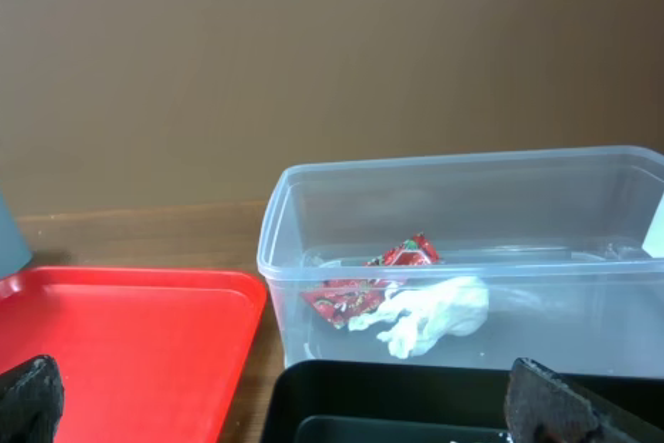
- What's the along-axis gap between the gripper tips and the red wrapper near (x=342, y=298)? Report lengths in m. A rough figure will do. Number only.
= 0.16
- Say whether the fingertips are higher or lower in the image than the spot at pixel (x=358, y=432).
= higher
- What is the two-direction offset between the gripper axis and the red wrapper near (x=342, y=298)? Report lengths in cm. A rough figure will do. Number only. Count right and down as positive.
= 4, 10
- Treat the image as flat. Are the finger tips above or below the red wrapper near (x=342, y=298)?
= below
